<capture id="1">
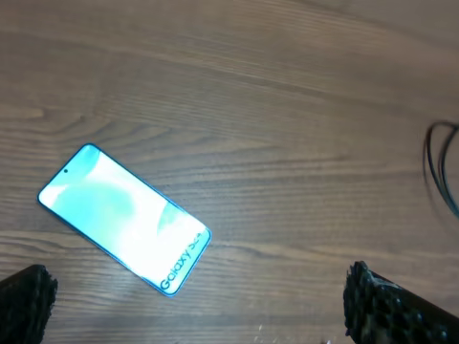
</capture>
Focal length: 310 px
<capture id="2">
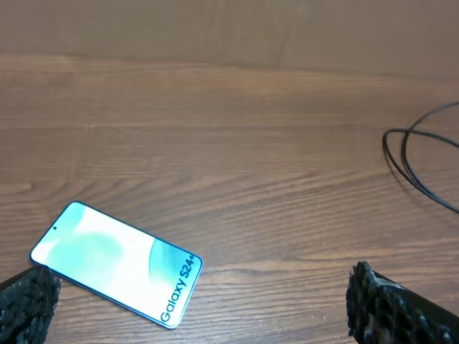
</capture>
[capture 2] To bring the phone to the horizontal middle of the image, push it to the right.
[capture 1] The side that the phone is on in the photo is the left.
